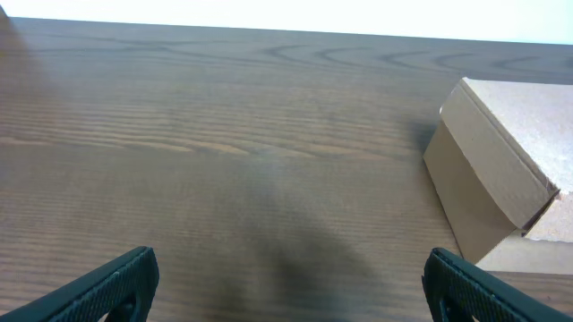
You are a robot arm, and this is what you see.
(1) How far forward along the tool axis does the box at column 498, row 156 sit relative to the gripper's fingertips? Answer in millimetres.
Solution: About 112 mm.
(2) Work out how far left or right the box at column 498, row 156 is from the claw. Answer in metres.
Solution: Right: 0.147 m.
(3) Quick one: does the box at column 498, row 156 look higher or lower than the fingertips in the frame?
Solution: Higher.
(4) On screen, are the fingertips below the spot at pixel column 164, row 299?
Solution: No.
